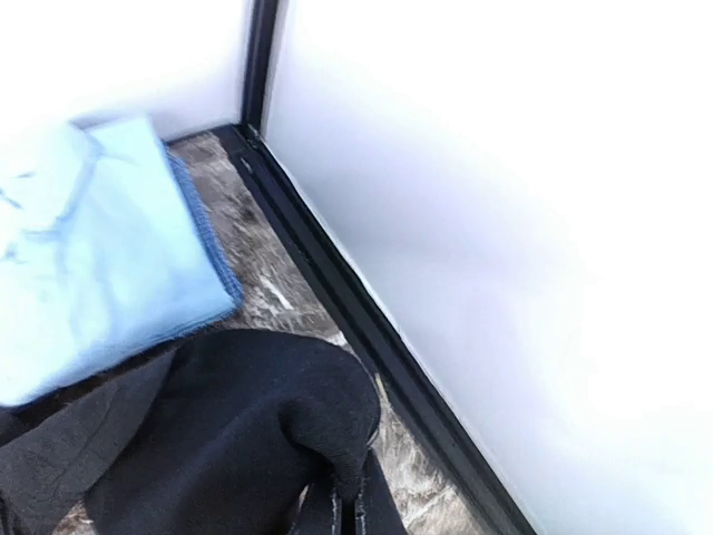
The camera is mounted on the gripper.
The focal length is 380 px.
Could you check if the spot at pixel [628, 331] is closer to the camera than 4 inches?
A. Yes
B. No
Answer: B
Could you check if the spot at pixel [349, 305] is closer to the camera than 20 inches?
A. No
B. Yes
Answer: B
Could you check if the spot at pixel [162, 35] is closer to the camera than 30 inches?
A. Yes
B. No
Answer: A
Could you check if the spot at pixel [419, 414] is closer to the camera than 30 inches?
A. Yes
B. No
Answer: A
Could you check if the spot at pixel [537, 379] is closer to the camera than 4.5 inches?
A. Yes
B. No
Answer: B
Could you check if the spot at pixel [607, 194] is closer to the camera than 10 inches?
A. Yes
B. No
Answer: A
